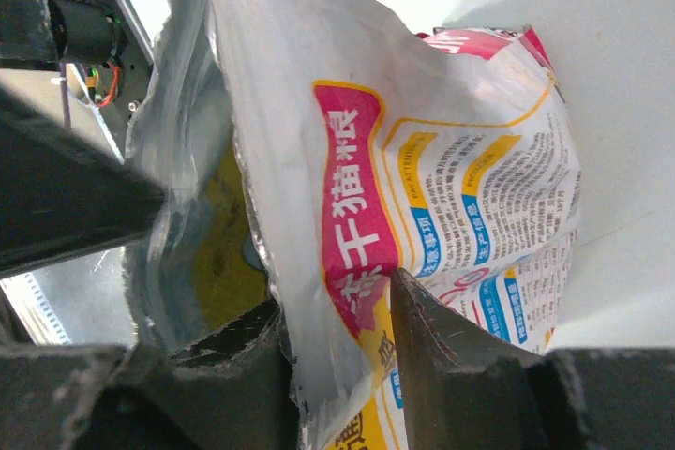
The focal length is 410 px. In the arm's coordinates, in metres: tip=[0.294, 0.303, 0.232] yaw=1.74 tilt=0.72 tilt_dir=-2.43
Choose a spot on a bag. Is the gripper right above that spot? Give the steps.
Bag: pixel (407, 157)
Spot straight below the gripper: (460, 178)
Offset right in the picture: about 0.014 m (as if seen from straight overhead; perspective puts the point's pixel left of the landing spot)
Offset up in the picture: about 0.041 m
Picture right, in the arm's axes = (cos(yaw), sin(yaw)) = (cos(1.74), sin(1.74)) = (-0.168, 0.986)
Picture up, in the arm's axes = (-sin(yaw), cos(yaw)) = (-0.986, -0.168)
Move = offset right * picture right + offset up * picture up = 0.014 * (-0.168, 0.986) + 0.041 * (-0.986, -0.168) = (-0.043, 0.007) m
Target = tip + move = (0.294, 0.303) + (-0.043, 0.007) = (0.251, 0.310) m
Distance to move = sqrt((-0.043)^2 + 0.007^2) = 0.044 m
Lined up (within 0.02 m)? 0.044 >= 0.02, so no
